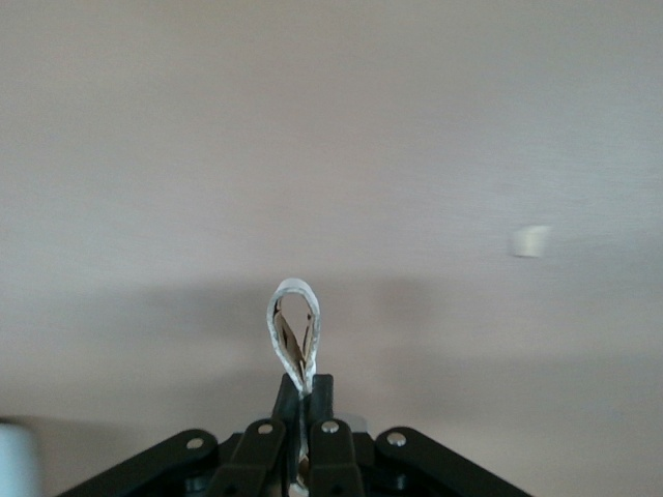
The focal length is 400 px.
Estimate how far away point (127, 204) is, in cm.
23.6
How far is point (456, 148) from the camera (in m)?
0.21
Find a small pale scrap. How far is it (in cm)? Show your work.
Location: (528, 242)
Endpoints: (512, 241), (547, 241)
Span in pixels = 547 − 512 = 35 px
Physical span ≈ 1.8 cm
Depth = focal length × physical span / span in pixels = 400 × 1.8 / 35 = 20.6 cm
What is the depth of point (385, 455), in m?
0.10
